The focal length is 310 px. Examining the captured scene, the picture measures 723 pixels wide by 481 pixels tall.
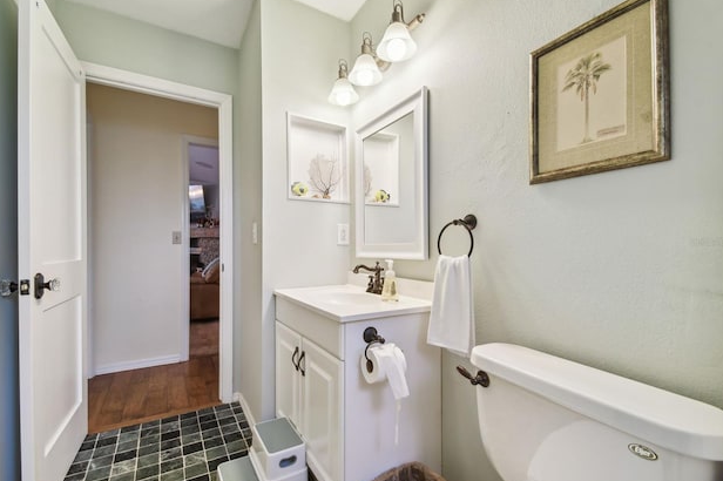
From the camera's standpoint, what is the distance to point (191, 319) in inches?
163

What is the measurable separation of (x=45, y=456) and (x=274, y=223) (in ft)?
4.26

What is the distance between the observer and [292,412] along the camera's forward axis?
146cm

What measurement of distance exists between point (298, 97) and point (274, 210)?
0.67 m

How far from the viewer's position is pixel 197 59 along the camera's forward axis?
2.10 meters

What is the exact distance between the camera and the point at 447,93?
128cm

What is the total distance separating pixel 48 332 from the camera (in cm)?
123

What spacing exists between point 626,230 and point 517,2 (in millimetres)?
805

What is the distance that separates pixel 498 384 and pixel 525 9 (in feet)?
3.77

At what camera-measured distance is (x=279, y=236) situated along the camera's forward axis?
5.64 feet

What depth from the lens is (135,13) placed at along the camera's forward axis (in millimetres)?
1875

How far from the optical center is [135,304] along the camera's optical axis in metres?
2.60

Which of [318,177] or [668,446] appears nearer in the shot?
[668,446]

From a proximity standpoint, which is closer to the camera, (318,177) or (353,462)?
(353,462)

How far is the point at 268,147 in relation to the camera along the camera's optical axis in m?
1.71

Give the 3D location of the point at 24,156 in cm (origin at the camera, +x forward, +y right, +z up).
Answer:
(106, -117, 29)

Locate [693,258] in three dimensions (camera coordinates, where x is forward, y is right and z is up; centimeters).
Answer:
(68, 71, -4)

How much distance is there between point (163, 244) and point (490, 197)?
272cm

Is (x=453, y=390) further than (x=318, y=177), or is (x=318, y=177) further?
(x=318, y=177)

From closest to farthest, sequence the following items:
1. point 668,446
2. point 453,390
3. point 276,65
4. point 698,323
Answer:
point 668,446, point 698,323, point 453,390, point 276,65

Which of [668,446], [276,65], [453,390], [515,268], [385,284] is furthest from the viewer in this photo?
[276,65]

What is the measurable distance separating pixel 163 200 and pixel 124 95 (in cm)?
89

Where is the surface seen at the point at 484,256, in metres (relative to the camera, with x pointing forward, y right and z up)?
(1.13, 0.44, -0.06)
